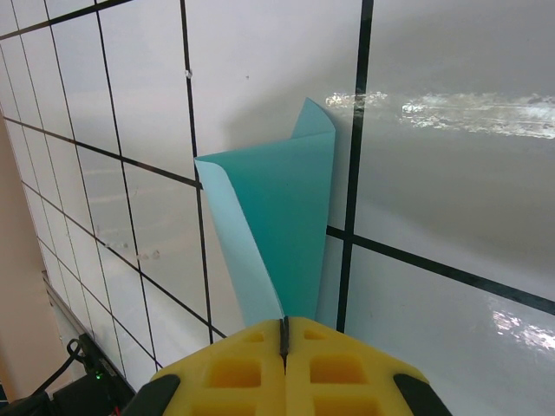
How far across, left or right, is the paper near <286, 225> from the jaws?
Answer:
right 0.002 meters
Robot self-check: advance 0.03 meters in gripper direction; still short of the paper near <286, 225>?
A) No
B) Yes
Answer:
B
